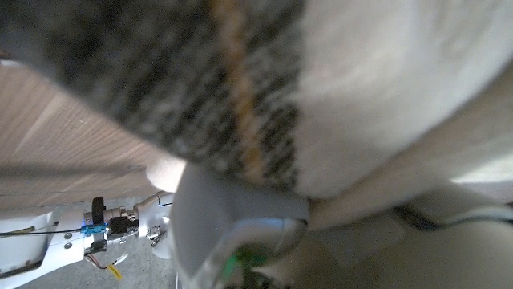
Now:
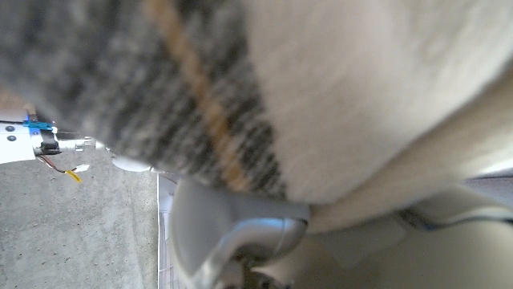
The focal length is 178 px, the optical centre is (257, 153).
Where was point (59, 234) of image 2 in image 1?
out of view
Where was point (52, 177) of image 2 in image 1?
hidden
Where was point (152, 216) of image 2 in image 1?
[170, 282]
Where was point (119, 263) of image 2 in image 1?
out of view
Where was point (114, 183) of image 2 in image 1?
[136, 246]
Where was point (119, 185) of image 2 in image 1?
[141, 249]
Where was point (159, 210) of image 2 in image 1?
[179, 277]
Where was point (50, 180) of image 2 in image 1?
hidden
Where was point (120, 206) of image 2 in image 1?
[139, 273]
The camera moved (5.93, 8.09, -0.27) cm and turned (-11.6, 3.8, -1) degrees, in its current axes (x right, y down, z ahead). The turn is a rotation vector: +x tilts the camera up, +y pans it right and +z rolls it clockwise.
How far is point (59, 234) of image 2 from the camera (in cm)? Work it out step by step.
Match in image 1: out of view, so can't triangulate
Estimated depth ≈ 62.5 cm
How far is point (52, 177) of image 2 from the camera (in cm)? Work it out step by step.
Match in image 1: hidden, so can't triangulate
Estimated depth ≈ 63.6 cm
